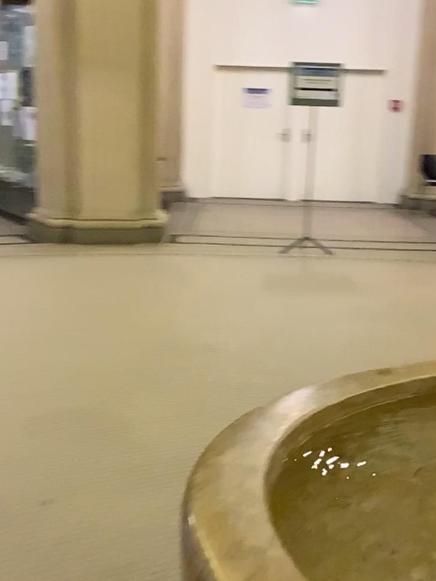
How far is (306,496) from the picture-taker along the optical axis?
1.75 meters

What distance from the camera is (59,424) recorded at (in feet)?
13.5

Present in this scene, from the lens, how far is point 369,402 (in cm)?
207

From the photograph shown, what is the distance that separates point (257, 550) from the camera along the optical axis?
1294mm

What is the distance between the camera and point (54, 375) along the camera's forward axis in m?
4.77

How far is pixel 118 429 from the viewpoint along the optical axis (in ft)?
13.4
